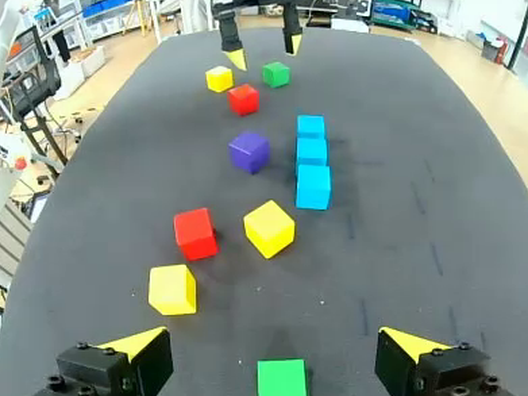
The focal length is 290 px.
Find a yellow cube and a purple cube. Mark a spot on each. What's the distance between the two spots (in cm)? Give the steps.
Yellow cube: pixel (270, 227), depth ~ 22.8 cm
Purple cube: pixel (250, 147), depth ~ 28.1 cm
Gap across the image ~ 8.6 cm
Depth gap = 28.1 - 22.8 = 5.3 cm
Total distance = sqrt(gap across the image**2 + depth gap**2) = sqrt(8.6**2 + 5.3**2) = 10.1 cm
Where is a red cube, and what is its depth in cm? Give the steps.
Position in the image: (192, 227)
Edges: (188, 211), (200, 258)
Span in the image = sqrt((200 - 188)**2 + (258 - 211)**2) = 49 px
True span ~ 4.2 cm
Distance = focal length * true span / span in the image = 290 * 4.2 / 49 = 24.9 cm
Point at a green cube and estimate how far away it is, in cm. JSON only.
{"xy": [280, 377], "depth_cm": 16.5}
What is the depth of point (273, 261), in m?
0.24
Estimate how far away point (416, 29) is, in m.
3.10
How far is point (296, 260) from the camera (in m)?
0.25
